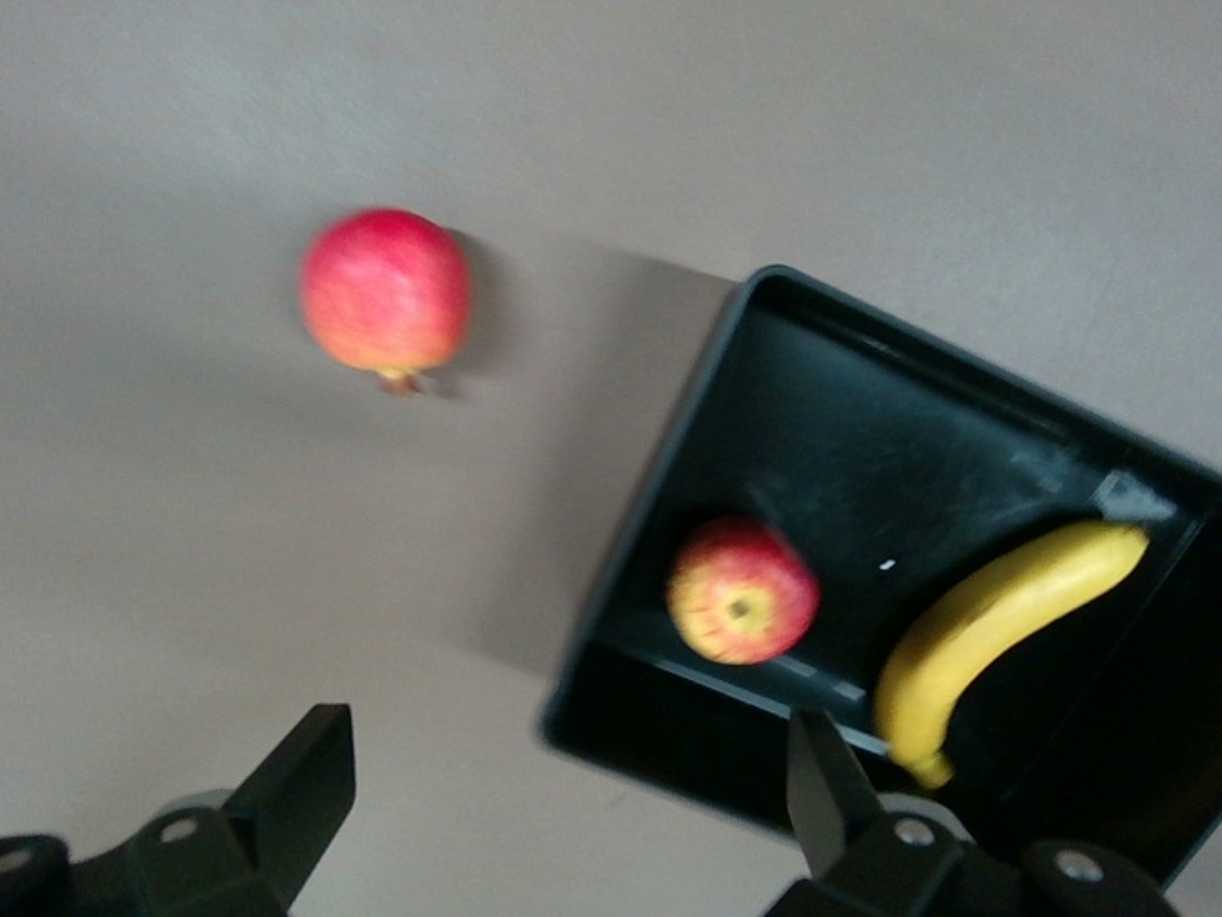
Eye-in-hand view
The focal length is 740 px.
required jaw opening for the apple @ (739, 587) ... 7.5 centimetres
